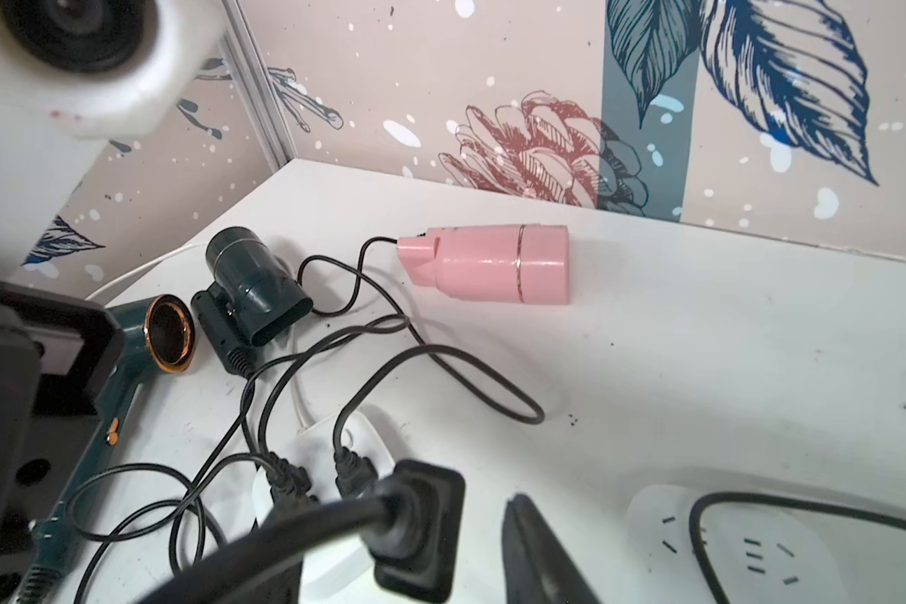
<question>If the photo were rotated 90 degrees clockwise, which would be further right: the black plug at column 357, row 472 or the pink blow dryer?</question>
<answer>the pink blow dryer</answer>
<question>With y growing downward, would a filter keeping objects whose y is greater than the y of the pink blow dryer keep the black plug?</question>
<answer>yes</answer>
